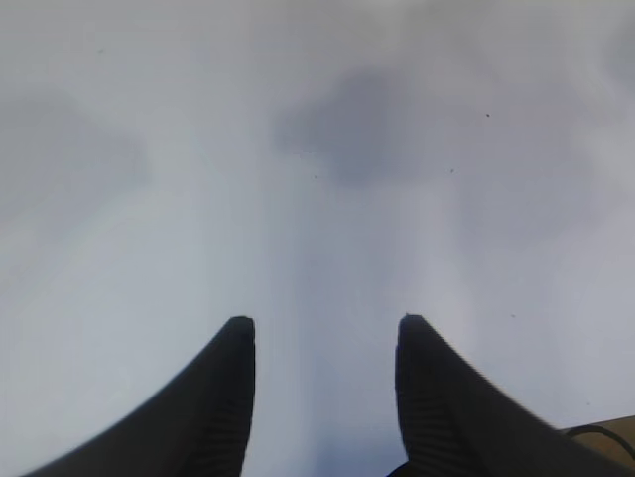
How far is the surface at (165,138) from me, looking through this camera? Answer in a sentence.

The surface at (165,138) sits about 26.7 cm away.

When you look at this picture and think about how far things are from the camera, which would you say is nearer, the surface at (239,40) or the surface at (586,217)? Tell me briefly.

The surface at (239,40), it seems.

How far into the scene is the surface at (17,198), counting from the camera? Tell me briefly.

About 25.5 cm.

Say the depth of the surface at (122,275). Tell me briefly.

Roughly 26.6 cm from the viewpoint.

What distance is the surface at (543,106) from the camera at? Answer in a sentence.

The surface at (543,106) sits about 30.9 cm away.

Please tell me the depth of the surface at (535,334) as seen from the camera. Tell me briefly.

About 31.6 cm from the camera.

